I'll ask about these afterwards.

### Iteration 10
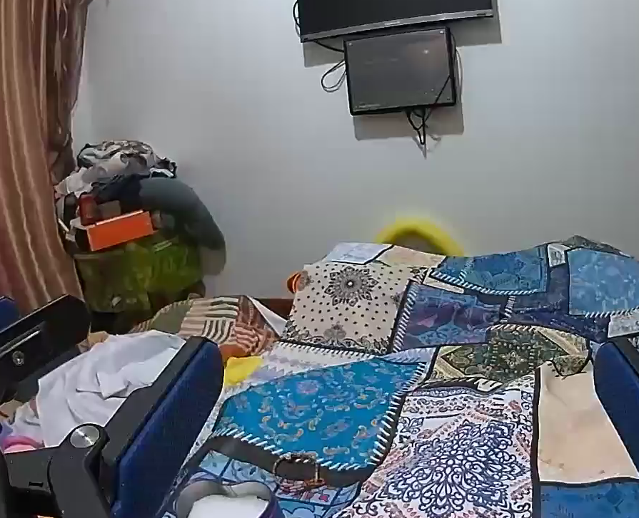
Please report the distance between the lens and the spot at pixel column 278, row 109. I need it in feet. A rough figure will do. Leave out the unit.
6

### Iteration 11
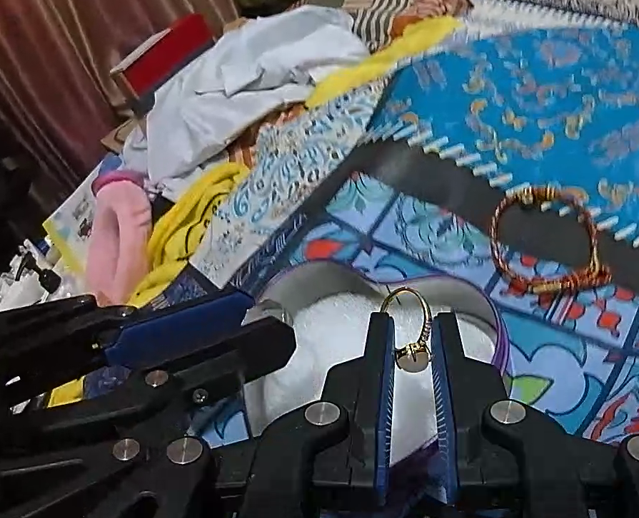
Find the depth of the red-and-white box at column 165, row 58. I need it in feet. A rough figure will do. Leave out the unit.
3

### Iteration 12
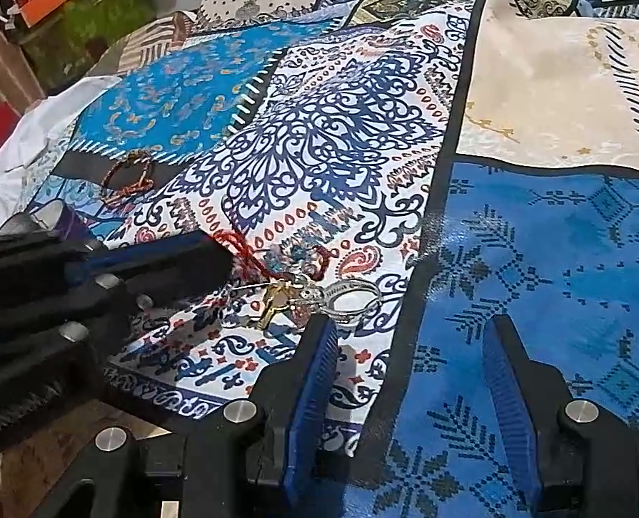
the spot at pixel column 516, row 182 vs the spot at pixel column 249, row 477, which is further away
spot at pixel column 516, row 182
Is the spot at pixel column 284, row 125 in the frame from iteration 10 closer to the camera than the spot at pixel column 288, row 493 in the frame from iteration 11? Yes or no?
No.

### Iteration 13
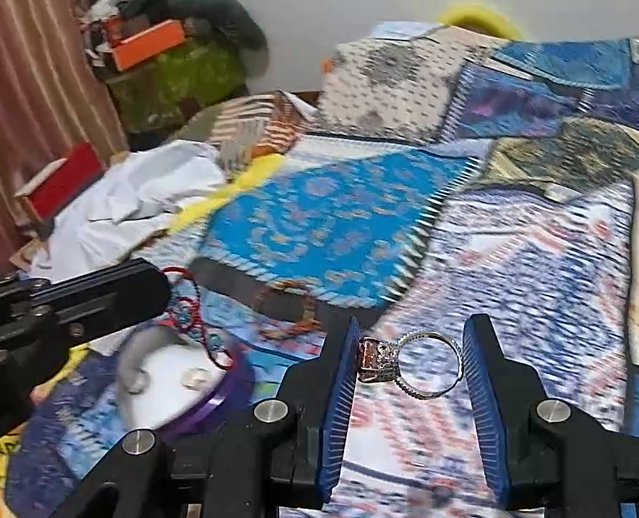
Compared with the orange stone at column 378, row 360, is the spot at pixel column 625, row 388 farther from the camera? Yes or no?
Yes.
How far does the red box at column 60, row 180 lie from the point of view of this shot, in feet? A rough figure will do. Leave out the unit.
4

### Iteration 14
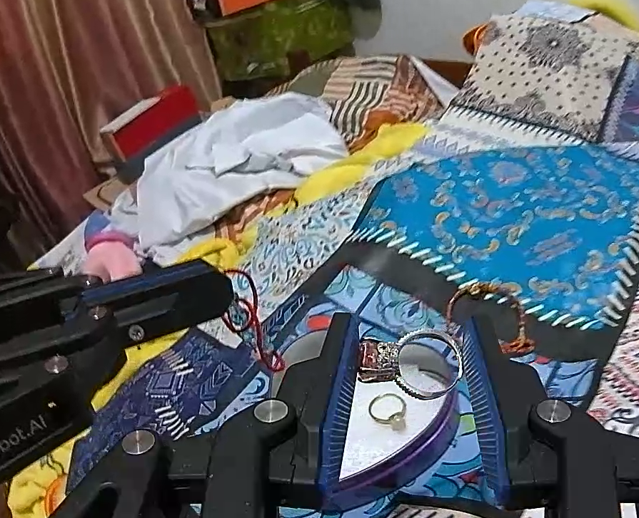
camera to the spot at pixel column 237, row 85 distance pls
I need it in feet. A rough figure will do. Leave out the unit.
6
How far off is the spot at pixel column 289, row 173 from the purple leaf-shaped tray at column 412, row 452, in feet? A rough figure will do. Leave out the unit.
2
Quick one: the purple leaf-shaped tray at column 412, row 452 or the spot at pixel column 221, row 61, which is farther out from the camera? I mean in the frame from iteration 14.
spot at pixel column 221, row 61

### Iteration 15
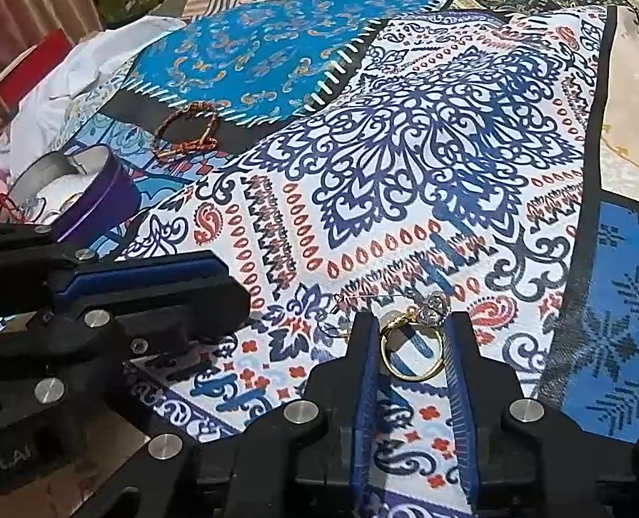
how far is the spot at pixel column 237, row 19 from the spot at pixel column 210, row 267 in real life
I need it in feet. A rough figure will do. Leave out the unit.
1
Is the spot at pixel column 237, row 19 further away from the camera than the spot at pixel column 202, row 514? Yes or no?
Yes.
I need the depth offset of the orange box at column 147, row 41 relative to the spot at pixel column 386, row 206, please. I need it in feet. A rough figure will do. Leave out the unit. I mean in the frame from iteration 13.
3
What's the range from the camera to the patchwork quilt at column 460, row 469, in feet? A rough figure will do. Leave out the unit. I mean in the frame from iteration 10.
1
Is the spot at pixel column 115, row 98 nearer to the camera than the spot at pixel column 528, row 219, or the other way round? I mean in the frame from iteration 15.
spot at pixel column 528, row 219
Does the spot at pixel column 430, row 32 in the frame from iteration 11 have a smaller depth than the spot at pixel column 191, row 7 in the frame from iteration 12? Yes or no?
Yes.
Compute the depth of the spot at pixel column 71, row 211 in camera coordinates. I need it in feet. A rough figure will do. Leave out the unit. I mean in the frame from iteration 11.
3
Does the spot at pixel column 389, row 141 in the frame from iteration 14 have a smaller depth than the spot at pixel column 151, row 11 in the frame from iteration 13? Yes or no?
Yes.
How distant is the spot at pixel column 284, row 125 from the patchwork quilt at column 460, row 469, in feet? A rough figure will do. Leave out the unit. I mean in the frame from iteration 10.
5
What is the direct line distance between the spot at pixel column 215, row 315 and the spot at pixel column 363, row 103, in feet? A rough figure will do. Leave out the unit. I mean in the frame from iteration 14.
3
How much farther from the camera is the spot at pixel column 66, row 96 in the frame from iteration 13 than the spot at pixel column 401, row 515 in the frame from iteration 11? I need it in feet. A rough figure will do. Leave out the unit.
5
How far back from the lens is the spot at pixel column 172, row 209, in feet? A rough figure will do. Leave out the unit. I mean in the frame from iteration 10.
6
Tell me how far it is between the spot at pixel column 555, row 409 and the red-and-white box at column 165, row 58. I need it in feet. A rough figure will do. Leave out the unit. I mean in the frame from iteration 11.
4
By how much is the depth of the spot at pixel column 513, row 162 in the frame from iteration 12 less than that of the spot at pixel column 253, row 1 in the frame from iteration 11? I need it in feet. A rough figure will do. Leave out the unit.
4
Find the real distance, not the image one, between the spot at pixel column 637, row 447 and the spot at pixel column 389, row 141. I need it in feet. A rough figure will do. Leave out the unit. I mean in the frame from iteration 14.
2
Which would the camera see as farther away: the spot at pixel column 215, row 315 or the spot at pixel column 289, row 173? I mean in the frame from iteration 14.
spot at pixel column 289, row 173
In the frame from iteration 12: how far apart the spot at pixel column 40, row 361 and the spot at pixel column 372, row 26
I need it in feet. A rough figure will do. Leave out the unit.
1
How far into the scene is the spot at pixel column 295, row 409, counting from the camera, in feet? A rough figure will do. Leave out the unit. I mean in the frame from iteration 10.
2
